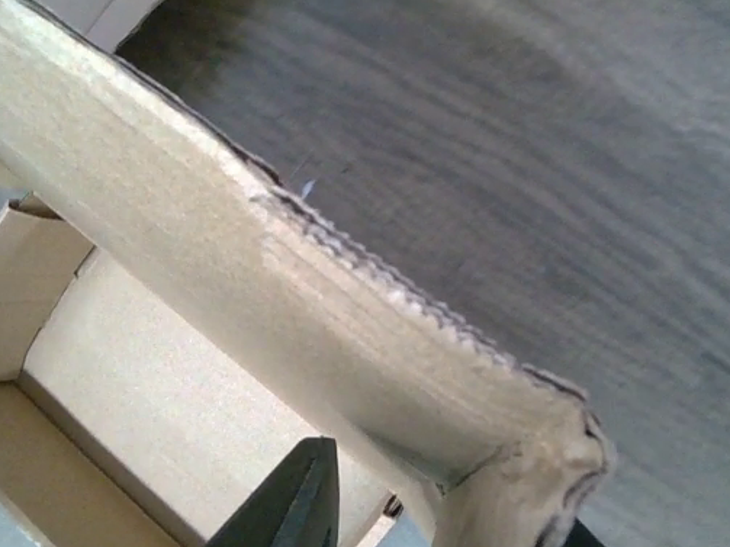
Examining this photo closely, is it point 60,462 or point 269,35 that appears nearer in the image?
point 60,462

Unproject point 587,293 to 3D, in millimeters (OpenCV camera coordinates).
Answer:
(97, 9, 241)

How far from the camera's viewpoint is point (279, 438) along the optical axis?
0.242 m

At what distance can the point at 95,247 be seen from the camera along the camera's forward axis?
268mm

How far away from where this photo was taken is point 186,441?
248mm

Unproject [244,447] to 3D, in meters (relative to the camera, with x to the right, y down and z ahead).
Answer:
(-0.051, 0.074, 0.244)

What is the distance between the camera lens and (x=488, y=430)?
6.7cm

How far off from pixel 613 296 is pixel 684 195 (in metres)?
0.056

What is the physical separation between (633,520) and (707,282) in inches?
4.07

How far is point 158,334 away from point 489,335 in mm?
147

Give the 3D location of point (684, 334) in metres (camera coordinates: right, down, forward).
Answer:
(0.135, 0.026, 0.231)

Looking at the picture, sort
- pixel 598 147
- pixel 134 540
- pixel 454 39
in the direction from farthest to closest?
pixel 454 39 > pixel 598 147 > pixel 134 540

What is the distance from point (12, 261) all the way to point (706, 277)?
0.936ft

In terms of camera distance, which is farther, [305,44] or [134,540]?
[305,44]

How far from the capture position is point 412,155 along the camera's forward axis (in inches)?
10.49

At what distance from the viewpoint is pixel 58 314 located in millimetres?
268

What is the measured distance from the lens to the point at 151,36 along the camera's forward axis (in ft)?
0.995

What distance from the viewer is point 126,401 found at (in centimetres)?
25.6

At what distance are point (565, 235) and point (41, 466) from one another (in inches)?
9.50

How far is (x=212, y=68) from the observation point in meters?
0.293

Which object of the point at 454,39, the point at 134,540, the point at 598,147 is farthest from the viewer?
the point at 454,39

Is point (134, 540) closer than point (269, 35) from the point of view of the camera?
Yes

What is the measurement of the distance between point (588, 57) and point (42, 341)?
11.38 inches
